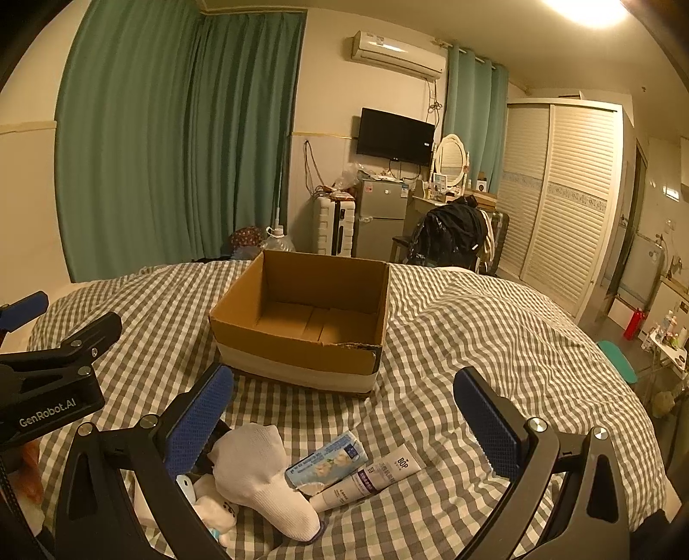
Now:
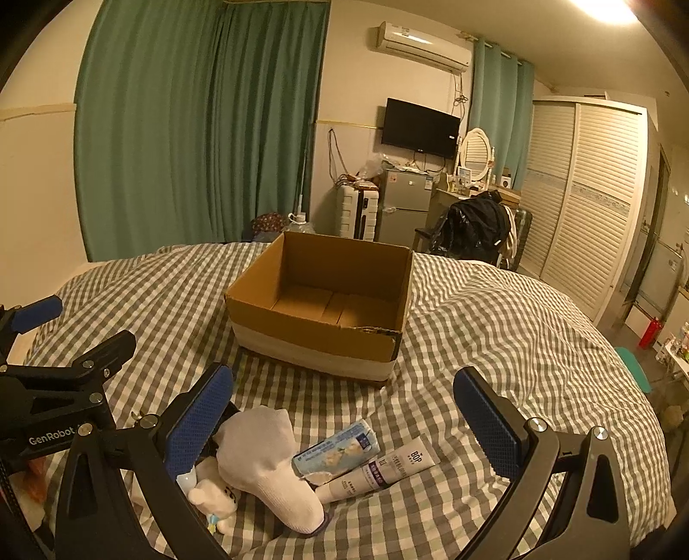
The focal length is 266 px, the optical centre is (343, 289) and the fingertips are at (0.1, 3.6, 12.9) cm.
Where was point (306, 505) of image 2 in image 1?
[302, 514]
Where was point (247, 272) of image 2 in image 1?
[229, 292]
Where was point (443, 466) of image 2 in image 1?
[429, 470]
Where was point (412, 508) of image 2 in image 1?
[402, 511]
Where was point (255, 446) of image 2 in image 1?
[248, 461]
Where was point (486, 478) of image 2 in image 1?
[471, 479]
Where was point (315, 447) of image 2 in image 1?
[305, 460]
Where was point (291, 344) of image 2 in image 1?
[275, 362]
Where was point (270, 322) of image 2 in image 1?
[253, 342]
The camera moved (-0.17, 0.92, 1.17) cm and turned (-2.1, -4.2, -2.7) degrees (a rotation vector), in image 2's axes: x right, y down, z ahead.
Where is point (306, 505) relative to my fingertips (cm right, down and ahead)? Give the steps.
Match in image 1: (302, 514)
Lens distortion: too large to triangulate
Depth by eye ≈ 16.1 cm
Right of the camera ≈ -3.0 cm
Down from the camera ≈ 17.6 cm
From the fingertips = (right, down, depth) - fingertips = (-3.0, 17.6, 16.1) - (0.1, 3.6, 12.9) = (-3.1, 14.0, 3.2) cm
Between the fingers? no
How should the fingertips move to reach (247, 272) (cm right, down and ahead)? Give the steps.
Match in image 1: (229, 292)
Lens distortion: small
Without the rotation = (229, 292) rotated by (2.1, 4.2, 2.7) degrees = (252, 278)
Parallax in y = 278 - 272 = 6 px, too small to triangulate
Depth by eye ≈ 35.2 cm
Right of the camera ≈ -13.3 cm
Down from the camera ≈ -2.4 cm
From the fingertips = (right, down, depth) - fingertips = (-13.3, -2.4, 35.2) - (0.1, 3.6, 12.9) = (-13.4, -6.0, 22.3) cm
Between the fingers? no
